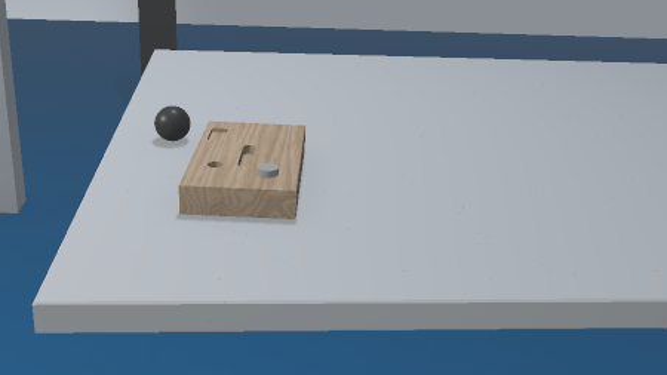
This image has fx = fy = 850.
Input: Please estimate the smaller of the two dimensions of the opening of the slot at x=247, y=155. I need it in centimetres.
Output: 1.4 cm.
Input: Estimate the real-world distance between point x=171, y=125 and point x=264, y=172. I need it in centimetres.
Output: 20.1 cm.
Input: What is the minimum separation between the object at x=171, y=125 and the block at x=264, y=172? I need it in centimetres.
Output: 2.6 cm.
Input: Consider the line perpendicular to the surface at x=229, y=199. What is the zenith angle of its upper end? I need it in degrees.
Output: 90 deg.
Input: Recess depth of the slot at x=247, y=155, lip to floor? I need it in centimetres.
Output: 1.0 cm.
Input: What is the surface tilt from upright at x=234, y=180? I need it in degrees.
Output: 89 deg.
